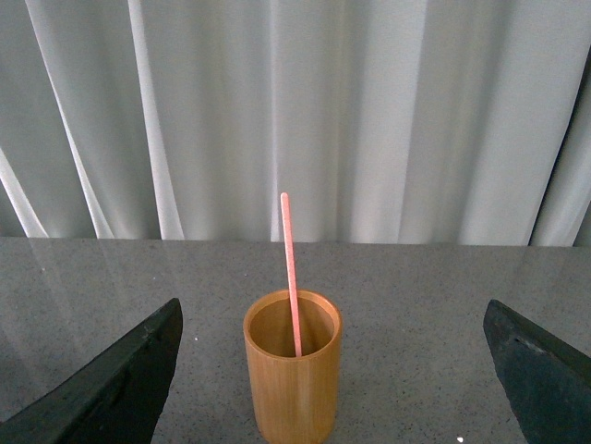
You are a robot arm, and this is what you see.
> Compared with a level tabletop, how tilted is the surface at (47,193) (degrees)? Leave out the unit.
85
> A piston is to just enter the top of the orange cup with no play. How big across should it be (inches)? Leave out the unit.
3.0
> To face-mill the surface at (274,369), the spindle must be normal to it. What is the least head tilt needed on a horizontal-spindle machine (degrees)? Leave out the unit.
0
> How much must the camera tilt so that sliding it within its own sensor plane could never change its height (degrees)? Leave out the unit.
61
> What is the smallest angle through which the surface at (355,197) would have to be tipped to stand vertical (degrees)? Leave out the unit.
2
